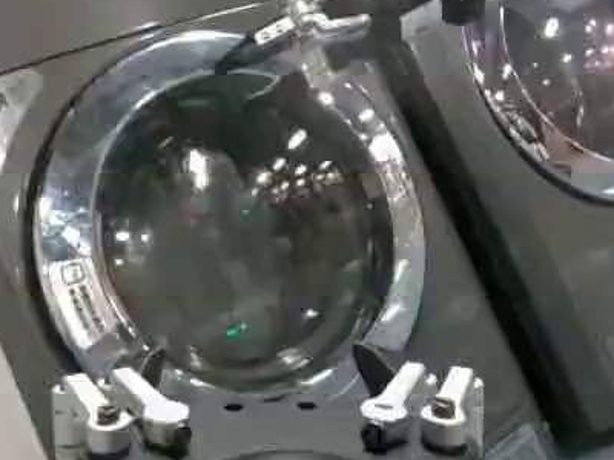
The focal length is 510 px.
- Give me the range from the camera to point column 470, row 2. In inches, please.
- 14.9 in
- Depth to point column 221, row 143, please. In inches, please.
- 29.5 in
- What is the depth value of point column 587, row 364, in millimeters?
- 854 mm
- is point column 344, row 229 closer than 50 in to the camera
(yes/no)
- yes
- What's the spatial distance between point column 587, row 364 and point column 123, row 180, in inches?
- 30.1 in
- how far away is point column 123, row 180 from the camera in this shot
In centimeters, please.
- 66.5 cm
